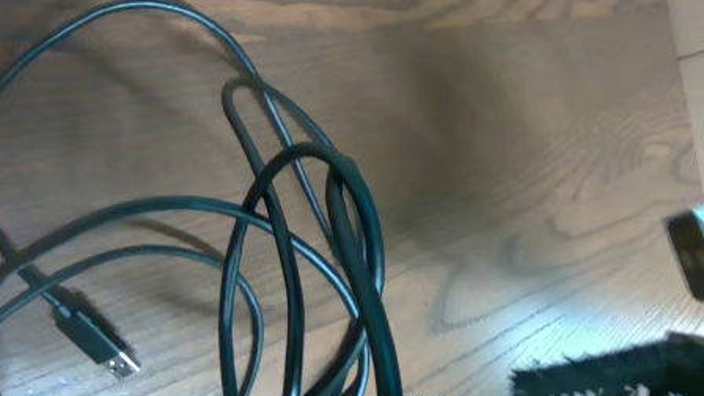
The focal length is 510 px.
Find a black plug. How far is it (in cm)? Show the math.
Pixel: (84, 326)
Edges: (50, 291), (131, 373)
Apparent size = √((131 - 50)² + (373 - 291)²) = 115 px
True size ≈ 5.2 cm
Depth = focal length · true size / apparent size = 510 · 5.2 / 115 = 23.1 cm
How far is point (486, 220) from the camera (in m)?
0.426
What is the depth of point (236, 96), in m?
0.288
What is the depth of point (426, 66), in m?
0.389
